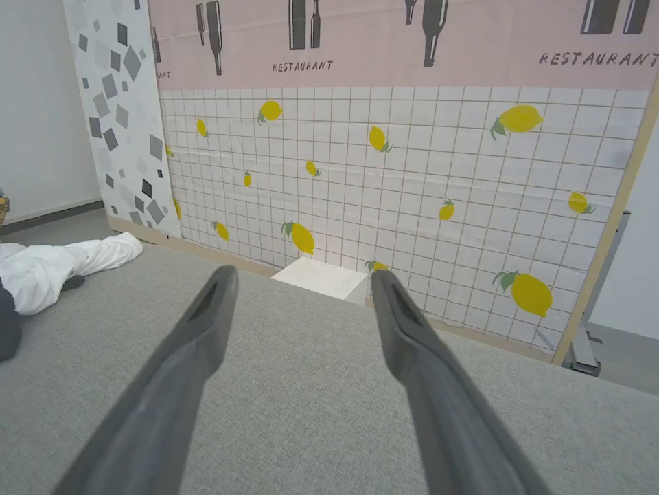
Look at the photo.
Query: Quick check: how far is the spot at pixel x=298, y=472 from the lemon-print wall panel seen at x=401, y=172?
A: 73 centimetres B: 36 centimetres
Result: A
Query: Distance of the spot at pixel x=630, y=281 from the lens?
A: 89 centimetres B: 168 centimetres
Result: A
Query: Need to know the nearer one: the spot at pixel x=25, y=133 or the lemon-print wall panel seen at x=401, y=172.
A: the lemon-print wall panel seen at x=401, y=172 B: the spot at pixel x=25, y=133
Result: A
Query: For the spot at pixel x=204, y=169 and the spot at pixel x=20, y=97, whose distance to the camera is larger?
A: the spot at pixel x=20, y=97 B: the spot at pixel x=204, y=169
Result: A
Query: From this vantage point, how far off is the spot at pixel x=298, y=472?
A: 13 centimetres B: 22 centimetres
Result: B
